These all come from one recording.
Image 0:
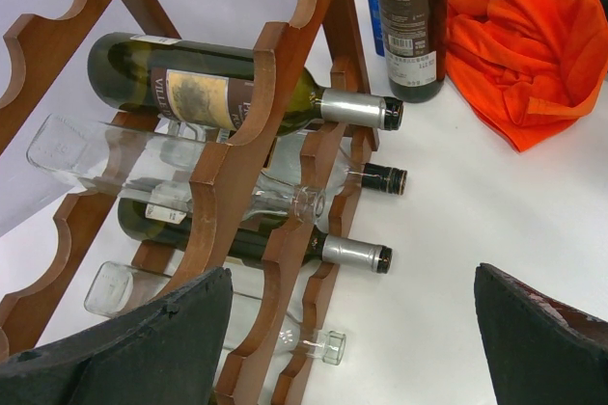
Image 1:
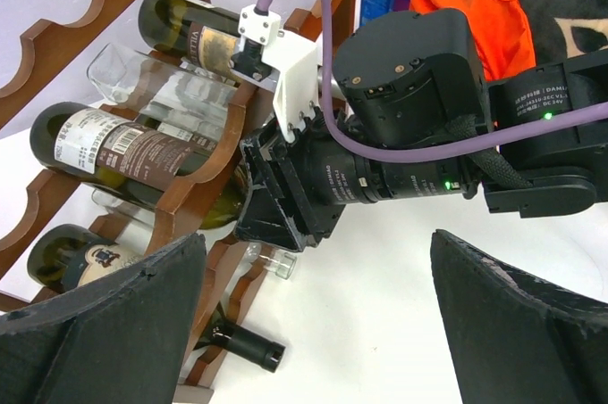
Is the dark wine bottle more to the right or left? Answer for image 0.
right

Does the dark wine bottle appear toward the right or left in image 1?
left

